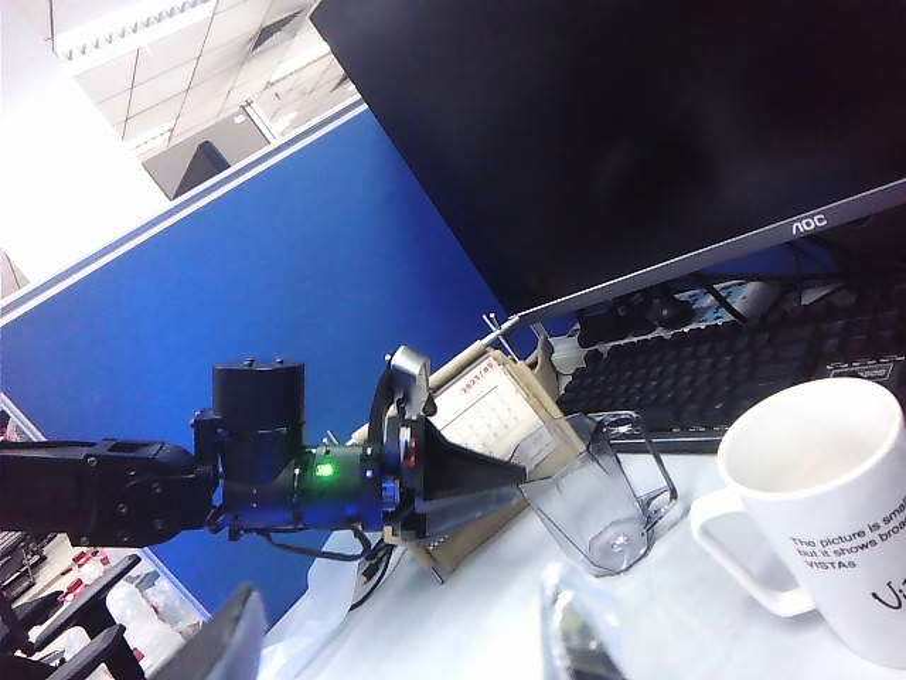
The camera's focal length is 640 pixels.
- the handle at (787, 602) alignment move from the tool axis: right by 7.4 inches / down by 9.1 inches
- fingertips → the cup at (813, 459): 12.1 inches
- the handle at (787, 602) forward distance from tips along the tool axis: 6.7 inches
